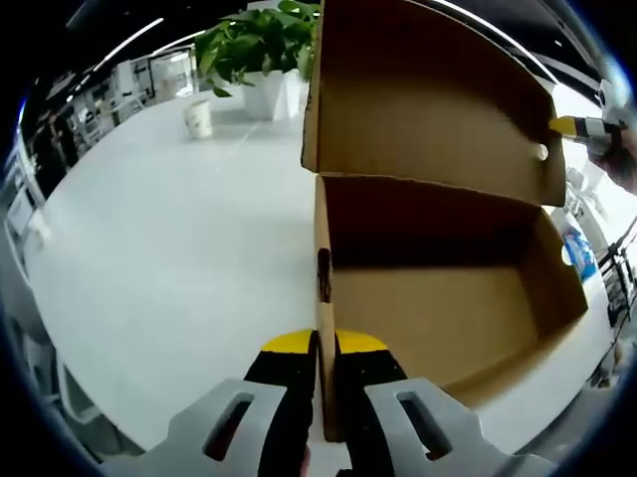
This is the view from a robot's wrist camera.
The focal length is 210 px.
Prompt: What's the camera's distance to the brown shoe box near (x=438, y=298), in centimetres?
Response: roughly 18.1 centimetres

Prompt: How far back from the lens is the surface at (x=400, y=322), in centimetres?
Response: roughly 16.8 centimetres

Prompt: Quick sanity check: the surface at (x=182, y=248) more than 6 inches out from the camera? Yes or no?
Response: yes

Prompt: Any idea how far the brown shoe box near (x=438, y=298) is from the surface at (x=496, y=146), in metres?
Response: roughly 0.176 metres

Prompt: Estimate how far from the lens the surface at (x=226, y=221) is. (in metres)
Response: roughly 0.229 metres

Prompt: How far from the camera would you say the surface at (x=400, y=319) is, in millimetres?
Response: roughly 170 millimetres

